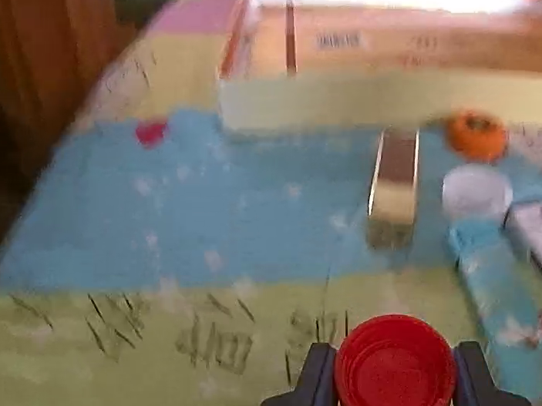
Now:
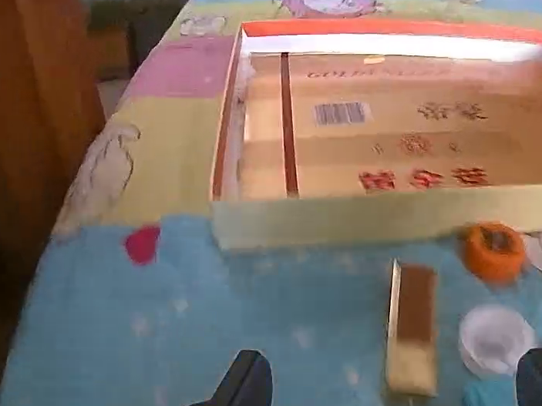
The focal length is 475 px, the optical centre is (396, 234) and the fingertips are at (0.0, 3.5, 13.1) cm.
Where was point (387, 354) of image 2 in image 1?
[371, 198]
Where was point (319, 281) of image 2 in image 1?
[313, 155]
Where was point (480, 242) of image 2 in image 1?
[463, 125]
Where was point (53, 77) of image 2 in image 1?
[81, 14]
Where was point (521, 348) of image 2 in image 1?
[503, 203]
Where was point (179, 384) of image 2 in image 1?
[173, 228]
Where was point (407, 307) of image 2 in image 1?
[391, 158]
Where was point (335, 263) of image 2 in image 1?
[329, 143]
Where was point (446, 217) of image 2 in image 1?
[432, 101]
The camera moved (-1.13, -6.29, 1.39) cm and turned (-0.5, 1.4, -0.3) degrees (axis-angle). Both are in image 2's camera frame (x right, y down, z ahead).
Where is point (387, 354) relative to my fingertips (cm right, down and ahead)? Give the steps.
Match in image 1: (371, 198)
Lens distortion: small
Without the rotation = (371, 198) rotated by (0.5, -1.4, 0.3) degrees = (360, 194)
Shift in y = 194 - 354 = -160 px
Pixels from centre = 194 - 234 = -40 px
Depth = (focal length * move down - pixels from centre * move ahead) / shift = (475 * (-6.29) - (-40) * 1.39) / (-160) = (-2987.75 - (-55.6)) / (-160) = -2932.15 / (-160) = 18.3 cm
Right of the camera ≈ -0.4 cm
Down from the camera ≈ 4.8 cm
Offset = (right, down, depth) - fingertips = (-0.4, 4.8, 18.3) - (0.0, 3.5, 13.1) = (-0.4, 1.3, 5.2) cm
If I closed now, would that point be between the fingertips? no
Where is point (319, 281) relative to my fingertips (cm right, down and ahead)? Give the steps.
Match in image 1: (313, 155)
Lens distortion: small
Without the rotation = (313, 155) rotated by (0.5, -1.4, 0.3) degrees = (301, 150)
Shift in y = 150 - 281 = -131 px
Pixels from centre = 150 - 234 = -84 px
Depth = (focal length * move down - pixels from centre * move ahead) / shift = (475 * (-6.29) - (-84) * 1.39) / (-131) = (-2987.75 - (-116.76)) / (-131) = -2870.99 / (-131) = 21.9 cm
Right of the camera = (x - centre x) * depth / focal length = (319 - 396) * 21.9 / 475 = -3.6 cm
Down from the camera = (y - centre y) * depth / focal length = (281 - 234) * 21.9 / 475 = 2.2 cm
Offset = (right, down, depth) - fingertips = (-3.6, 2.2, 21.9) - (0.0, 3.5, 13.1) = (-3.6, -1.3, 8.8) cm
If I closed now, would that point be between the fingertips? no
